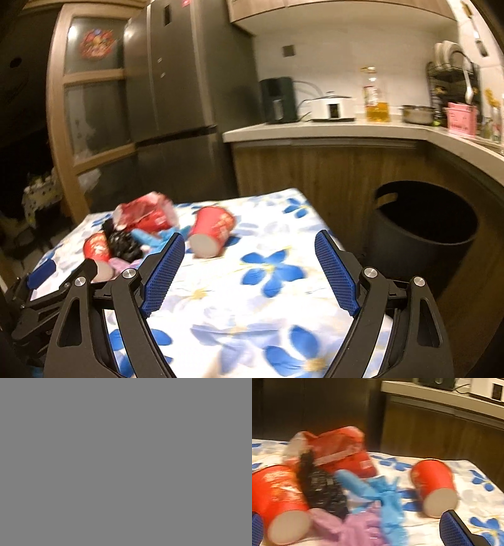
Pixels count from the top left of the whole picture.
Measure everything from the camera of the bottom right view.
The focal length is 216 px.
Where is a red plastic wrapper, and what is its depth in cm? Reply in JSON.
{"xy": [342, 450], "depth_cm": 33.1}
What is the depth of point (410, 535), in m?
0.251
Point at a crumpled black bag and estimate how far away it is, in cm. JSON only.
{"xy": [323, 490], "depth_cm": 24.6}
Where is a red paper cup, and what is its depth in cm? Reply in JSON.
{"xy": [274, 501], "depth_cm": 21.0}
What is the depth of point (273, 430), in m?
1.216
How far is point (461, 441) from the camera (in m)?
0.839
